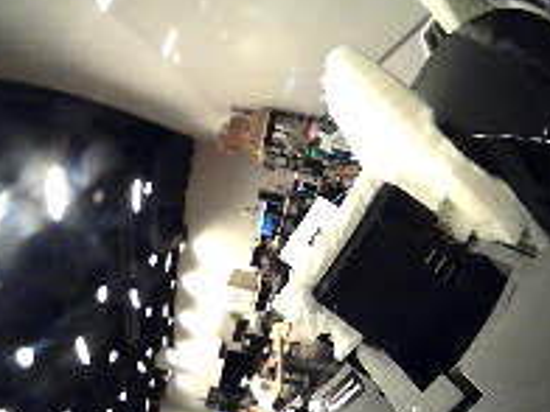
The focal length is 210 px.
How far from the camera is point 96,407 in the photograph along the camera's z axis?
7.367ft

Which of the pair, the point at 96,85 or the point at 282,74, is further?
the point at 96,85

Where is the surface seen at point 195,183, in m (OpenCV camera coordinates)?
(-2.491, -0.764, 6.435)

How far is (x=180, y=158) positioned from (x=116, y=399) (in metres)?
6.981

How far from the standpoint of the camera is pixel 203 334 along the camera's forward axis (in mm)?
5760

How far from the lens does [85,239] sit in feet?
8.764

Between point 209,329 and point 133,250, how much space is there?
11.971 ft

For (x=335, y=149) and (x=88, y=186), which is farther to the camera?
(x=88, y=186)

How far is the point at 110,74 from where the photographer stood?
5.221ft

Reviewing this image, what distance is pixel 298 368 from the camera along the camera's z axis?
5.407ft

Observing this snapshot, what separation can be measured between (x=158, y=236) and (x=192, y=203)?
67.41 inches

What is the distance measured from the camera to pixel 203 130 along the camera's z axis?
4.272m

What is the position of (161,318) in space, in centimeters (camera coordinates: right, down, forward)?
(-345.9, 339.4, 532.0)

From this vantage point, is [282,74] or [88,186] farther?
[88,186]

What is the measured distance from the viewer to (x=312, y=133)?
1262 millimetres

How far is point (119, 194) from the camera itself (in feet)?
11.322

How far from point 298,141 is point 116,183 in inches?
144.17

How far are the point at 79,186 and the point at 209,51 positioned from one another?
118.03 inches

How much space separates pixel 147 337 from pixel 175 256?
2666mm

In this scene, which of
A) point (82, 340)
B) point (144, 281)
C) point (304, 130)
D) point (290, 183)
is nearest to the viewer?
point (304, 130)

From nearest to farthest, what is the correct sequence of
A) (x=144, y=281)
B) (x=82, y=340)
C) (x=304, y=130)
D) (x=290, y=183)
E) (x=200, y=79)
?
(x=304, y=130)
(x=200, y=79)
(x=82, y=340)
(x=144, y=281)
(x=290, y=183)

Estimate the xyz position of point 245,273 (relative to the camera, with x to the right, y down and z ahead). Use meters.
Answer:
(-0.852, 1.988, 6.031)

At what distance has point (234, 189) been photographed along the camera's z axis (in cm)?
630.9
